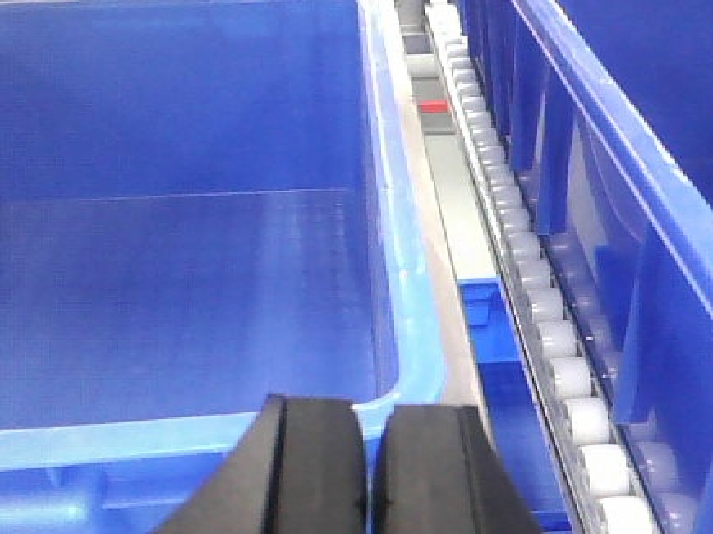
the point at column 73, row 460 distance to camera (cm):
23.5
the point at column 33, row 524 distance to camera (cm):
24.3
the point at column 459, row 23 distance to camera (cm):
102.3
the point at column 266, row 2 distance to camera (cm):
57.4
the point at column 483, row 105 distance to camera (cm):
82.8
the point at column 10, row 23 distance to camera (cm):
57.3
